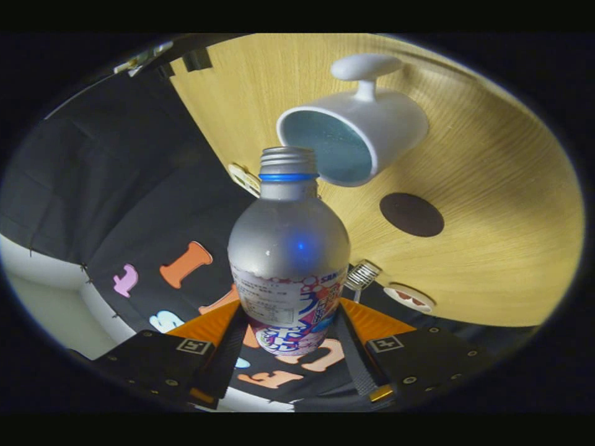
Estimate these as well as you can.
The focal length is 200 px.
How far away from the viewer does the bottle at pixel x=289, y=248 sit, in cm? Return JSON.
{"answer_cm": 8.3}

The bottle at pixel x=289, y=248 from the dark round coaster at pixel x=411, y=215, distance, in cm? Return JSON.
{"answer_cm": 18.4}

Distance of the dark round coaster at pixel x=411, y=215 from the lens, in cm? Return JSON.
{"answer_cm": 20.7}

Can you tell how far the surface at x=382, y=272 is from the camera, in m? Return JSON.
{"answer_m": 0.429}

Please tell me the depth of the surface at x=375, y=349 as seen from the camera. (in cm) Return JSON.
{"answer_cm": 6.5}

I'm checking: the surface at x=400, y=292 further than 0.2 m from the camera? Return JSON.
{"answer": true}

